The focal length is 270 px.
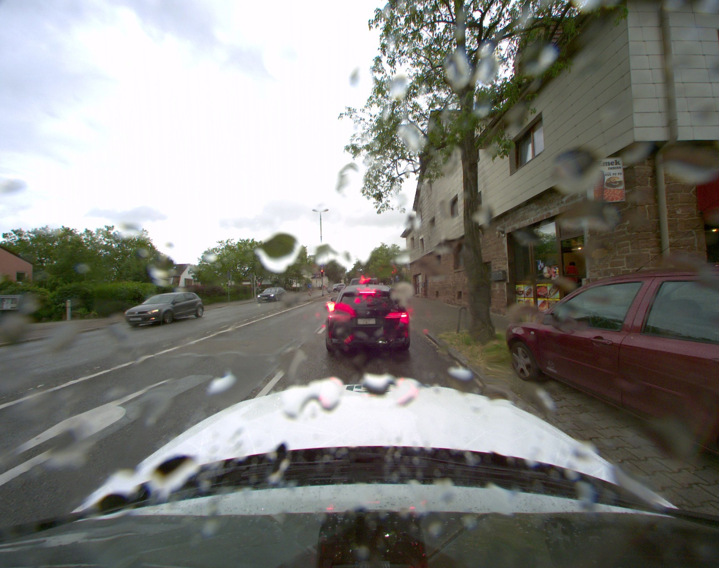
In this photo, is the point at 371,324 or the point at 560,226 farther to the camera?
the point at 560,226

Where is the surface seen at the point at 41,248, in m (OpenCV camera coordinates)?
(-58.51, -6.02, 48.67)

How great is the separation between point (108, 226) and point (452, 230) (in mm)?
64815

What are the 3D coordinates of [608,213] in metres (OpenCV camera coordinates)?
(5.30, -1.48, 5.84)

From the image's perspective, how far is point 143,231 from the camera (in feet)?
182

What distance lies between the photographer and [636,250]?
5.30 meters

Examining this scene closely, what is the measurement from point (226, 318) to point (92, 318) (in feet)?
32.2

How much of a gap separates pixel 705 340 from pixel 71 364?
9408mm

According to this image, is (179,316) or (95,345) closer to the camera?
(95,345)

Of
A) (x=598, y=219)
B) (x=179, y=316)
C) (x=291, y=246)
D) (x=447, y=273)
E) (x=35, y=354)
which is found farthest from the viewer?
(x=291, y=246)

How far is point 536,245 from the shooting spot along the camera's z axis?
8680mm

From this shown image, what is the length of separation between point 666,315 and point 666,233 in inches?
191

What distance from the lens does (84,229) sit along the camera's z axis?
47.5 meters

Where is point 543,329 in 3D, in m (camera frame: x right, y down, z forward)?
(2.23, 0.57, 3.35)

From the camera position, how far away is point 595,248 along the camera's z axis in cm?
618

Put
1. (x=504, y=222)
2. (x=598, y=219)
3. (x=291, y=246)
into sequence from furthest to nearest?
1. (x=291, y=246)
2. (x=504, y=222)
3. (x=598, y=219)

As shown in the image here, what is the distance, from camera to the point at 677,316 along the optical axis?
223cm

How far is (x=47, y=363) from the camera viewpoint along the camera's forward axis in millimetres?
5695

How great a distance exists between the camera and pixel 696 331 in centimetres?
222

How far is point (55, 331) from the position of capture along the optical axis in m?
11.1

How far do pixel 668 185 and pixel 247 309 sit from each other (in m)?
19.1

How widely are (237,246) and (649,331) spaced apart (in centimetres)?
5966

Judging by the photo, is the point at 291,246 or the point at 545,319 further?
the point at 291,246
